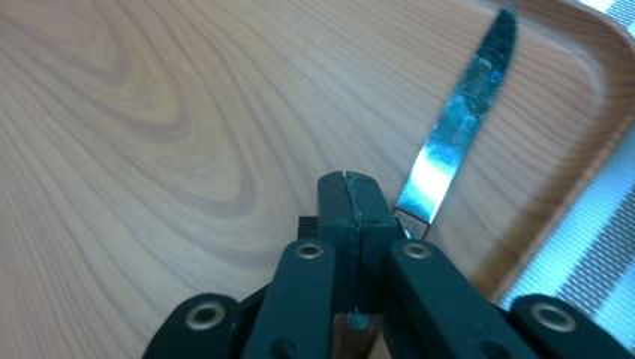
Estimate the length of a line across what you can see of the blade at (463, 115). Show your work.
Physical size ≈ 1.4 cm
Edge pixels: (445, 106), (480, 124)
Apparent size = √((480 − 445)² + (124 − 106)²) = 39 px
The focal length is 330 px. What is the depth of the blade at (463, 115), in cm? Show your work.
Depth = focal length × physical size ÷ apparent size = 330 × 1.4 ÷ 39 = 11.8 cm
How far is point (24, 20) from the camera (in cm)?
17.6
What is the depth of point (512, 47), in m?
0.135
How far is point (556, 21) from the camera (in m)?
0.133
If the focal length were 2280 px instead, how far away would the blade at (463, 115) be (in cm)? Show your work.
Depth = focal length × physical size ÷ apparent size = 2280 × 1.4 ÷ 39 = 81.8 cm
